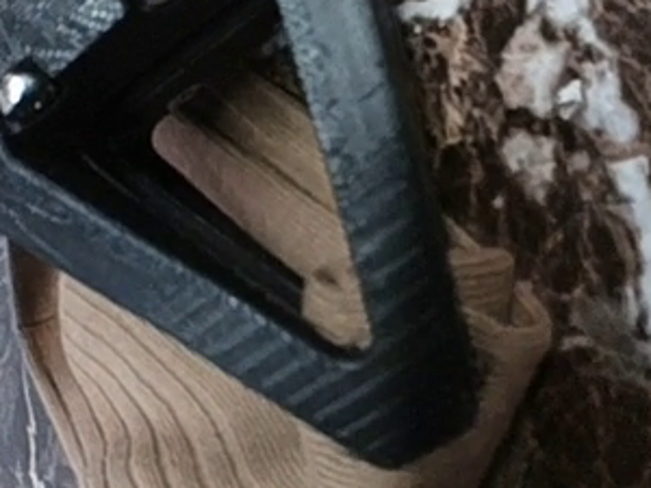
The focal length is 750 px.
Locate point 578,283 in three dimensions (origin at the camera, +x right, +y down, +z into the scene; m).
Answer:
(0.035, 0.006, 0.099)

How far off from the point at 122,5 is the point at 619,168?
0.220 ft

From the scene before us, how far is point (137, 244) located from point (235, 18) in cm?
2.9

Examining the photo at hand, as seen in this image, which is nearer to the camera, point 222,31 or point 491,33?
point 222,31

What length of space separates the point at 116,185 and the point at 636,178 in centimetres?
6.9

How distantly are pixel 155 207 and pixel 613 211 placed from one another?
0.06 meters

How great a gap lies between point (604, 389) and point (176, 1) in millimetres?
74

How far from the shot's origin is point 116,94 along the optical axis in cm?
9.2

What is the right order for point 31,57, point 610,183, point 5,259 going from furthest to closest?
point 5,259, point 610,183, point 31,57

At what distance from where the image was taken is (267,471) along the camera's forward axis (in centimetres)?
12.6

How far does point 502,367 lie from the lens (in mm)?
95

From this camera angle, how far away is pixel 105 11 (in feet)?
0.24

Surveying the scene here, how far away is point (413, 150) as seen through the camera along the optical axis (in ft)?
0.26

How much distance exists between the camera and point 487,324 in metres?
0.10

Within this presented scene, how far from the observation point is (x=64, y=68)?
0.08 metres

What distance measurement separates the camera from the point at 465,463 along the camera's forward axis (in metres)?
0.10

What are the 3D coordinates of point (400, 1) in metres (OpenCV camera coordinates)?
(0.013, -0.041, 0.122)

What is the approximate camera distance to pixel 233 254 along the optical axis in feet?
0.34

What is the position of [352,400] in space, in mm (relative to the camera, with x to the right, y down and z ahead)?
(3, 18, 86)

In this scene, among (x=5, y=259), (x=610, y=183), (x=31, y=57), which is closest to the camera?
(x=31, y=57)

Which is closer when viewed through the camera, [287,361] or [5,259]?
[287,361]

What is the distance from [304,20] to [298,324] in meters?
0.04

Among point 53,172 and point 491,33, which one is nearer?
point 53,172
